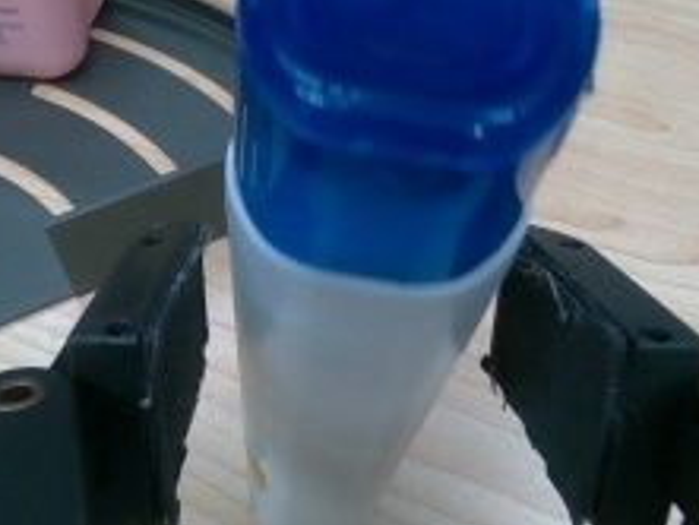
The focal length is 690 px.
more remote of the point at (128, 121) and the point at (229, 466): the point at (128, 121)
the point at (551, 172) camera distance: 11 in
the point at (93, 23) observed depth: 12 in
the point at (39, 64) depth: 10 in
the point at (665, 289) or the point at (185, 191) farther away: the point at (665, 289)
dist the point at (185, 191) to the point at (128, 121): 3 in
